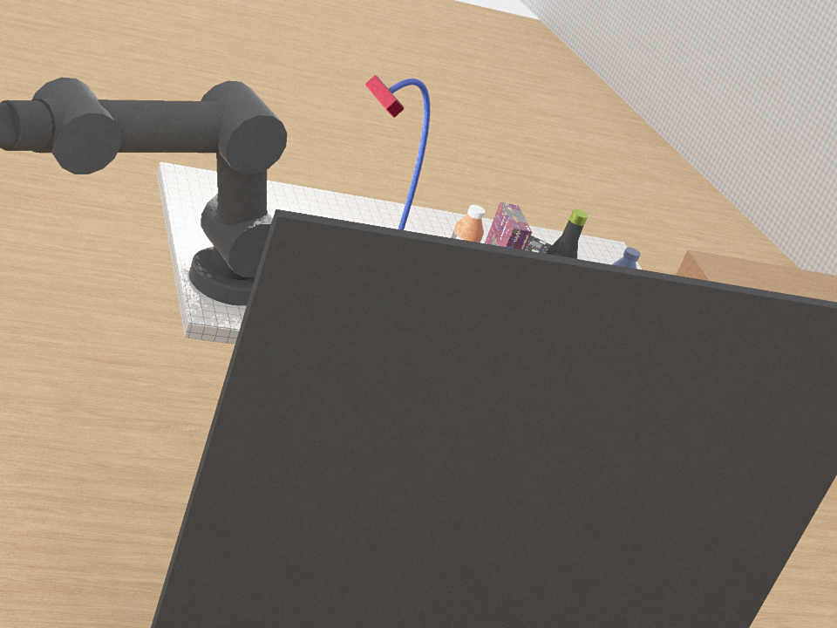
pixel (220,61) z distance from camera (feet) = 18.6
further back: pixel (23,105) or pixel (207,255) = pixel (207,255)
pixel (498,224) distance from lens (feet) = 8.7
pixel (214,377) vs pixel (312,1) nearer = pixel (214,377)
